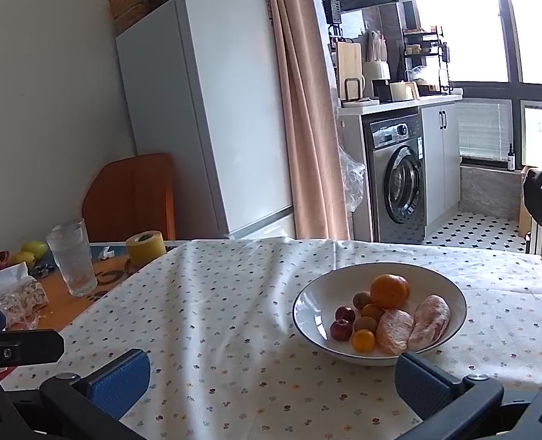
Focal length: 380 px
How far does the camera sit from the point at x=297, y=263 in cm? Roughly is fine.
64
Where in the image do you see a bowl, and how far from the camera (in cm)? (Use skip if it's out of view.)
x=380, y=313, 43 centimetres
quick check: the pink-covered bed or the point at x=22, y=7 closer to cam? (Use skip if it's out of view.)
skip
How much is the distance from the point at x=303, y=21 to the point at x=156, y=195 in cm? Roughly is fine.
85
